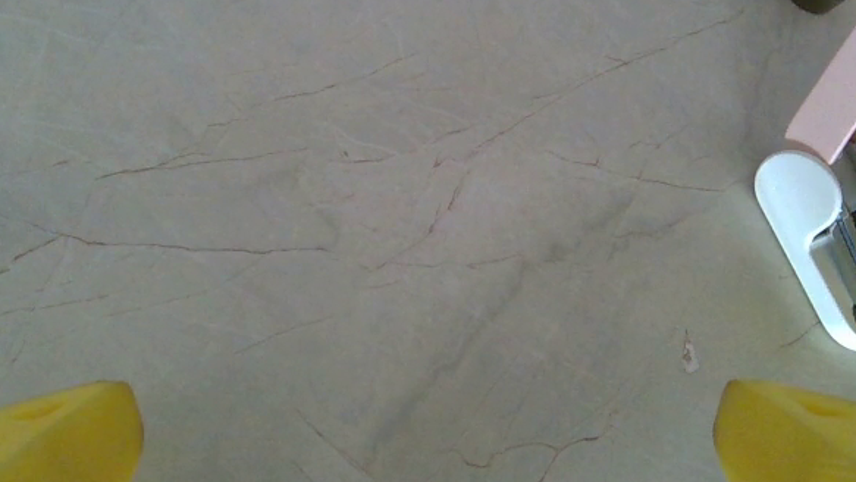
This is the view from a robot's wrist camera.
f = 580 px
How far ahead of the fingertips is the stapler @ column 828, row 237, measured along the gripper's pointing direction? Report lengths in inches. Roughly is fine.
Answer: 3 inches
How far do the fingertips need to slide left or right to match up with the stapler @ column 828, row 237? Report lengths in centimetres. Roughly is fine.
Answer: right by 12 centimetres
